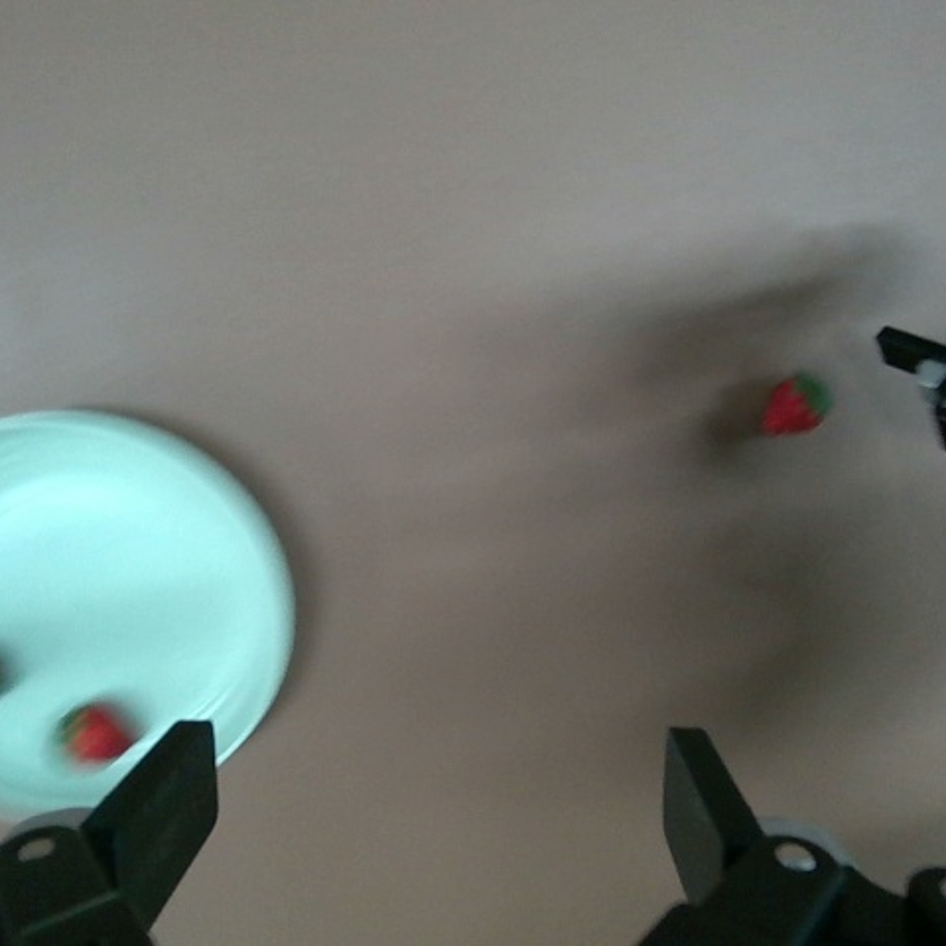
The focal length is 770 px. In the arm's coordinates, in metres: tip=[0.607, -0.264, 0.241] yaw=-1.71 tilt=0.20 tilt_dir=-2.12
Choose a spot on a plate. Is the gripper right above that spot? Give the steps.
Plate: pixel (71, 535)
Spot straight below the gripper: (386, 526)
Error right in the image ≈ -0.152 m
Error up in the image ≈ 0.005 m
Image right, in the arm's axes = (cos(yaw), sin(yaw)) = (cos(-1.71), sin(-1.71)) = (-0.139, -0.990)
Image up, in the arm's axes = (-sin(yaw), cos(yaw)) = (0.990, -0.139)
Move = error right * image right + error up * image up = -0.152 * (-0.139, -0.990) + 0.005 * (0.990, -0.139) = (0.026, 0.150) m
Goal = tip + move = (0.607, -0.264) + (0.026, 0.150) = (0.633, -0.114) m
Length of the move = sqrt(0.026^2 + 0.150^2) = 0.152 m
Lined up (within 0.02 m)? 0.152 >= 0.02, so no
